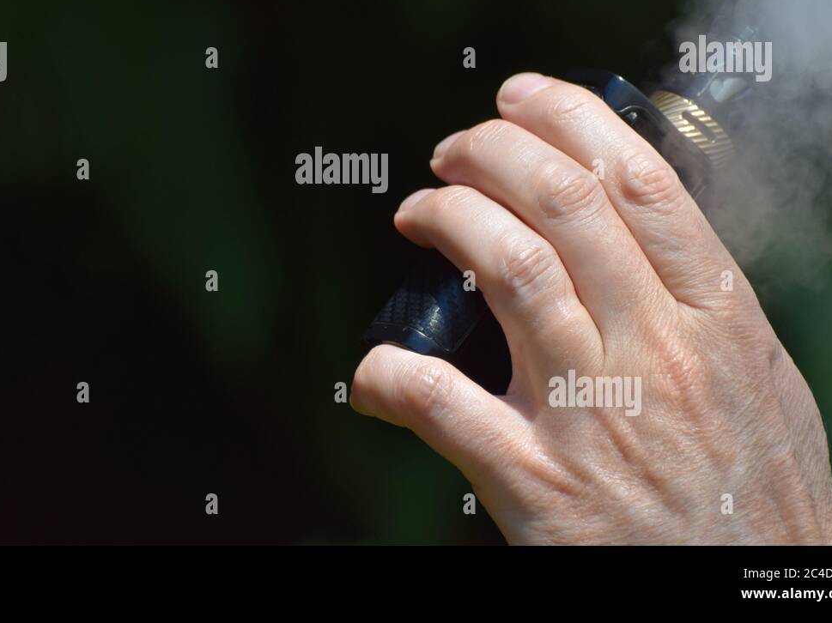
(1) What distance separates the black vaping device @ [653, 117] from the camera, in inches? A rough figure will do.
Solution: 15 in.
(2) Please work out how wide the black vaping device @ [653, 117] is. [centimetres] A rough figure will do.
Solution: About 4 cm across.
